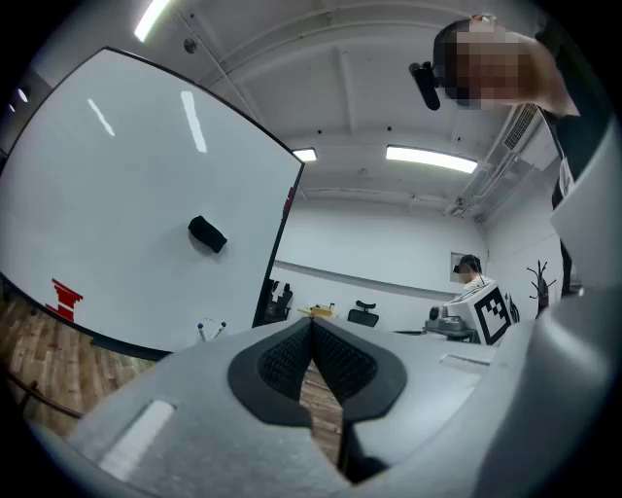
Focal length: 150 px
I need to know: is the point at column 264, row 130 nearer the camera than the point at column 351, row 150 is? Answer yes or no. yes
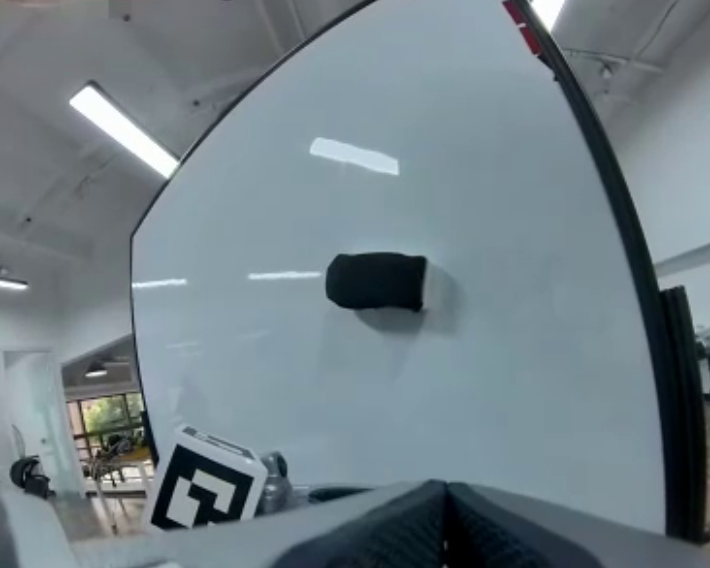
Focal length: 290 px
I need to know: is the point at column 346, row 144 nearer the camera than the point at column 342, row 295 is? Answer yes or no. no
